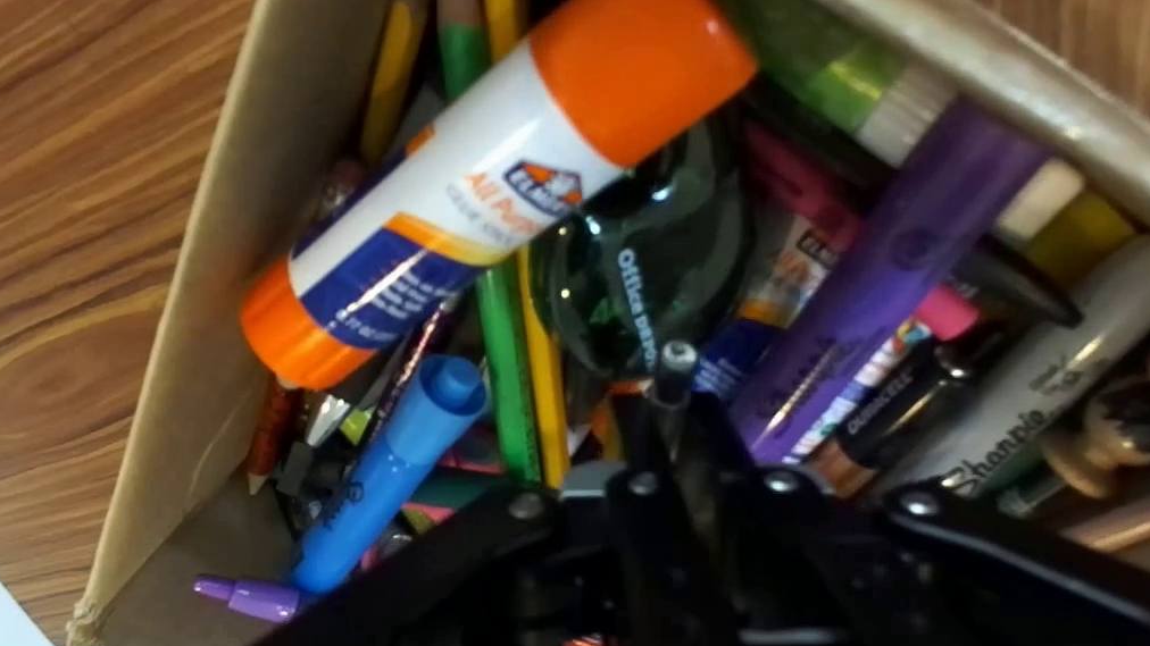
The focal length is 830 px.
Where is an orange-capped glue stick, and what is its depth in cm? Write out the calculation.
Position in the image: (498, 172)
Edge pixels: (436, 117), (537, 235)
Size in the image = √((537 - 436)² + (235 - 117)²) = 155 px
Actual size ≈ 2.5 cm
Distance from the camera = focal length × actual size / size in the image = 830 × 2.5 / 155 = 13.4 cm
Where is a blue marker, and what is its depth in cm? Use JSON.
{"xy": [390, 471], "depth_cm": 20.4}
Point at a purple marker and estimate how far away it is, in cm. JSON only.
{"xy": [889, 275], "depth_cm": 15.4}
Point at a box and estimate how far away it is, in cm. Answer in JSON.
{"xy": [209, 250], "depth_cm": 14.2}
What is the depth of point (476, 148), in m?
0.13
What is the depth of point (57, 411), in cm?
33.4
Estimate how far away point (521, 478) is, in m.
0.21
